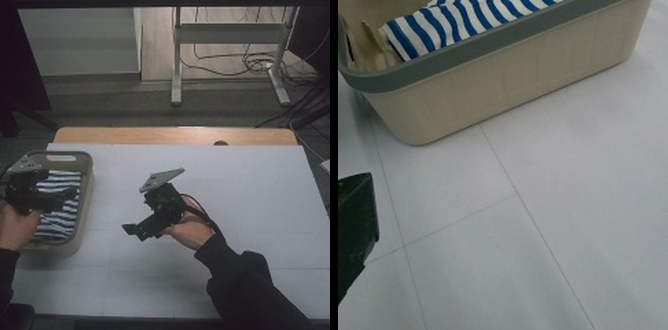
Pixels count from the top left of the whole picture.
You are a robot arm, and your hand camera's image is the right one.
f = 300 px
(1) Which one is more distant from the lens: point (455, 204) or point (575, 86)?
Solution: Point (575, 86)
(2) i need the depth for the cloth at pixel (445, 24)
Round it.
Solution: About 30 cm
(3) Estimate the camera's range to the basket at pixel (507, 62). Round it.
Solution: About 22 cm
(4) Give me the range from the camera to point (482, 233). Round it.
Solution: About 21 cm
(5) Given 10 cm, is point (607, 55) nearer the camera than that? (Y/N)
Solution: N
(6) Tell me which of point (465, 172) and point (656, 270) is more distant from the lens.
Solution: Point (465, 172)
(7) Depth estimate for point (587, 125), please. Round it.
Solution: About 25 cm
